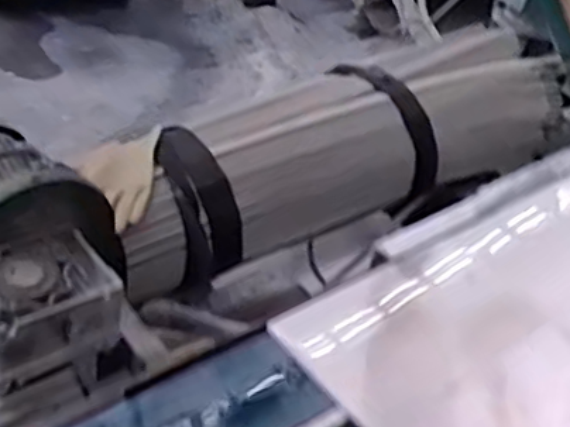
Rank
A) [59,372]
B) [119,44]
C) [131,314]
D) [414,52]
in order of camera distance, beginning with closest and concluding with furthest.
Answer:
[59,372] < [131,314] < [414,52] < [119,44]

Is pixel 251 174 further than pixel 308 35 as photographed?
No

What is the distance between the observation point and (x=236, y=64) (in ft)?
7.37

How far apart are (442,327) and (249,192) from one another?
0.36 m

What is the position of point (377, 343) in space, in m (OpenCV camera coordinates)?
(0.097, 0.137, 0.863)

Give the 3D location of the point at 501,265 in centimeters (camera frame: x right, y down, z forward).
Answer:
(26.6, 6.4, 101.1)

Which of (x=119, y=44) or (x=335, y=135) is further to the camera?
(x=119, y=44)

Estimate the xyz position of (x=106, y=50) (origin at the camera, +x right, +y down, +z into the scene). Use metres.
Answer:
(-0.440, -0.404, 1.993)

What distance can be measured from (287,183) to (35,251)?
1.488ft

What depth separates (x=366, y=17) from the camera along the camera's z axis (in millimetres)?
2517

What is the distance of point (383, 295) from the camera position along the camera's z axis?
3.023 feet

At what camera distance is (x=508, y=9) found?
2141mm

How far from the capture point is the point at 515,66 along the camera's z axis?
1.36 metres

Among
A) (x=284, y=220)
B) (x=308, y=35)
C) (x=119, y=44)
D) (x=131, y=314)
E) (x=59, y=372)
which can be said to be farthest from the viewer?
(x=308, y=35)

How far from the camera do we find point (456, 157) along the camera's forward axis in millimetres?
1340

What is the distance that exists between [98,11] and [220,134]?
1.02m

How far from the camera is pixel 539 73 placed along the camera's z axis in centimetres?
135.9

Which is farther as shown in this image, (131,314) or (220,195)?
(220,195)

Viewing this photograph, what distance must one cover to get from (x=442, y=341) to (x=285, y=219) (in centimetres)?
36.9

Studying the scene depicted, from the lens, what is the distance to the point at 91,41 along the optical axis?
204.1cm

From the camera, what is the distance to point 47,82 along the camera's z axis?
6.384 ft

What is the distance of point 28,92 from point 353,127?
41.30 inches

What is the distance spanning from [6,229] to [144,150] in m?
0.35
